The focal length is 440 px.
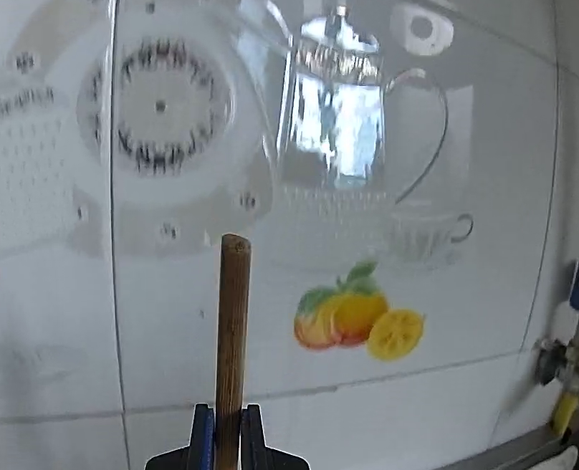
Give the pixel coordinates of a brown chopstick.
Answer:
(231, 345)

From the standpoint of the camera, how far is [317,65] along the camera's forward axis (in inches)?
8.85

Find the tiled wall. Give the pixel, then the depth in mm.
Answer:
(11, 345), 187 mm

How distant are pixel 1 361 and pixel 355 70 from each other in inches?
9.67

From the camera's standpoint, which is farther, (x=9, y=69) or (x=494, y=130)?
(x=494, y=130)

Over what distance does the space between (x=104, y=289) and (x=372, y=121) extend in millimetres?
170

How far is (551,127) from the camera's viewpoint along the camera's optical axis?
12.24 inches

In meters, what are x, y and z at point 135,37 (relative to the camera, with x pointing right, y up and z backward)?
(-0.068, 0.096, -0.186)

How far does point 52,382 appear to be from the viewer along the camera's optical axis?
199 mm

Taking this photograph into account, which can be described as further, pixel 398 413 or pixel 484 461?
pixel 484 461

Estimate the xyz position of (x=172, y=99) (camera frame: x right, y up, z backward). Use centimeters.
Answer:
(-5.4, 6.6, -20.0)

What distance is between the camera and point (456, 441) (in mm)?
344

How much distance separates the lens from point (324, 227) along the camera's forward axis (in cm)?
24.5

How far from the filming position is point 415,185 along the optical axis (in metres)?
0.264

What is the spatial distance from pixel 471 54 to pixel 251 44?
0.154 meters

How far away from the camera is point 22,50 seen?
0.543 ft

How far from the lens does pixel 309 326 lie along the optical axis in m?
0.254

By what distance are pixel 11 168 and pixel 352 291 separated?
7.75 inches

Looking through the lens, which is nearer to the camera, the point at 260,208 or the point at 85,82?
the point at 85,82
